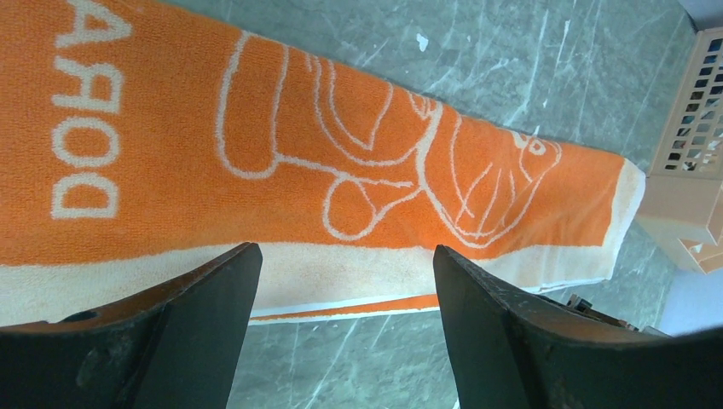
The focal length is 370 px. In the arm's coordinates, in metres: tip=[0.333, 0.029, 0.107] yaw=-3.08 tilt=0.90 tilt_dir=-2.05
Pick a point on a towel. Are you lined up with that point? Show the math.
Towel: pixel (197, 140)
Where the gripper would land if it went straight down: (269, 215)
Gap right in the image: about -0.039 m
Gap up in the image: about 0.045 m
Image right, in the arm's axes = (cos(yaw), sin(yaw)) = (cos(-3.08), sin(-3.08)) = (-0.998, -0.062)
Image up, in the arm's axes = (-sin(yaw), cos(yaw)) = (0.062, -0.998)
Move = gap right * image right + gap up * image up = -0.039 * (-0.998, -0.062) + 0.045 * (0.062, -0.998) = (0.042, -0.042) m
Target = tip + move = (0.333, 0.029) + (0.042, -0.042) = (0.375, -0.013) m
Distance to move = sqrt(0.042^2 + (-0.042)^2) = 0.059 m
Lined up (within 0.02 m)? 0.059 >= 0.02, so no
